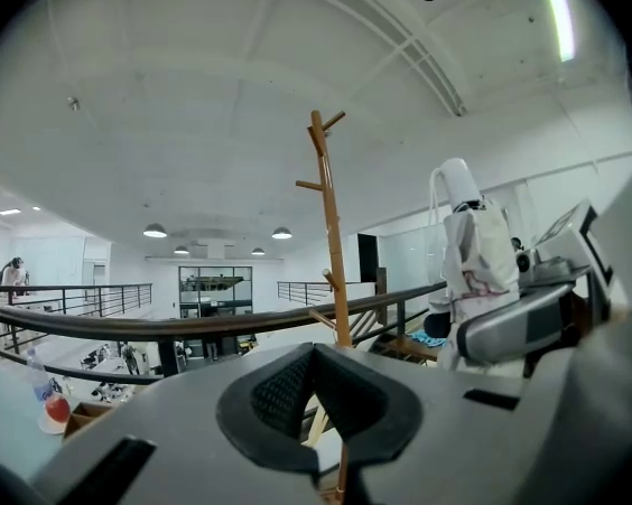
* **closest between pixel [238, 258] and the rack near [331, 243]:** the rack near [331, 243]
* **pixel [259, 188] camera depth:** 390 cm
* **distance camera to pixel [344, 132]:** 267 cm
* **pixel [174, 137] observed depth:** 210 cm
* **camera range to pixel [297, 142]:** 281 cm
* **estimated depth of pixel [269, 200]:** 440 cm
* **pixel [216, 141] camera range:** 249 cm
